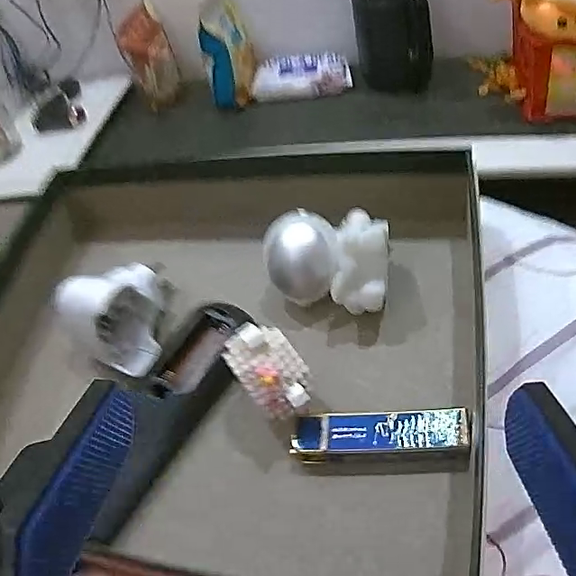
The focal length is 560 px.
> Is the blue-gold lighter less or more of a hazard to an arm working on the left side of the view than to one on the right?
less
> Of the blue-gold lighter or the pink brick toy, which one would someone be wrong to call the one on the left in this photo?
the blue-gold lighter
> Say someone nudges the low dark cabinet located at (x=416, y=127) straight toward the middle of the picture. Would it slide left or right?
left
